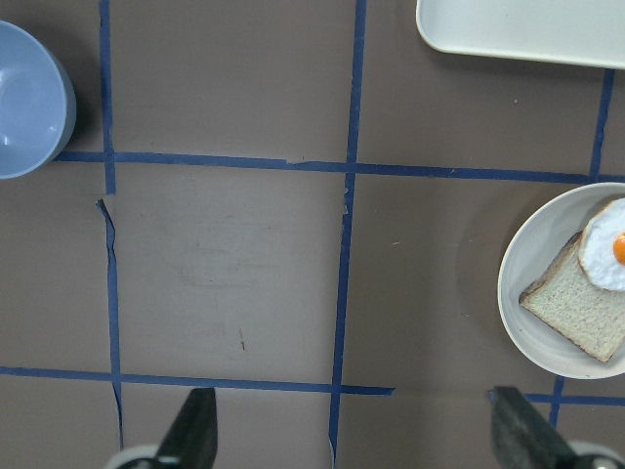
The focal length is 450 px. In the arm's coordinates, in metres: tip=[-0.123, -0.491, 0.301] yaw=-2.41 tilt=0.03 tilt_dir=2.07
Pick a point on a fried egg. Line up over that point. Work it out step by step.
Fried egg: at (602, 248)
Where the gripper would land: (331, 251)
Offset right in the picture: about 0.258 m
Offset up in the picture: about 0.004 m
Picture right, in the arm's axes = (cos(yaw), sin(yaw)) = (cos(-2.41), sin(-2.41)) = (-0.744, -0.668)
Picture up, in the arm's axes = (-sin(yaw), cos(yaw)) = (0.668, -0.744)
Move = offset right * picture right + offset up * picture up = 0.258 * (-0.744, -0.668) + 0.004 * (0.668, -0.744) = (-0.189, -0.175) m
Goal = tip + move = (-0.123, -0.491) + (-0.189, -0.175) = (-0.312, -0.666) m
Distance to move = sqrt((-0.189)^2 + (-0.175)^2) = 0.258 m
Lined up already (within 0.02 m)? 0.258 >= 0.02, so no
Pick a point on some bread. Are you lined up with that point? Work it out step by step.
Bread: at (587, 313)
Where the gripper would land: (331, 251)
Offset right in the picture: about 0.255 m
Offset up in the picture: about -0.063 m
Picture right, in the arm's axes = (cos(yaw), sin(yaw)) = (cos(-2.41), sin(-2.41)) = (-0.744, -0.668)
Picture up, in the arm's axes = (-sin(yaw), cos(yaw)) = (0.668, -0.744)
Move = offset right * picture right + offset up * picture up = 0.255 * (-0.744, -0.668) + (-0.063) * (0.668, -0.744) = (-0.232, -0.123) m
Goal = tip + move = (-0.123, -0.491) + (-0.232, -0.123) = (-0.355, -0.614) m
Distance to move = sqrt((-0.232)^2 + (-0.123)^2) = 0.263 m
Lined up (within 0.02 m)? 0.263 >= 0.02, so no
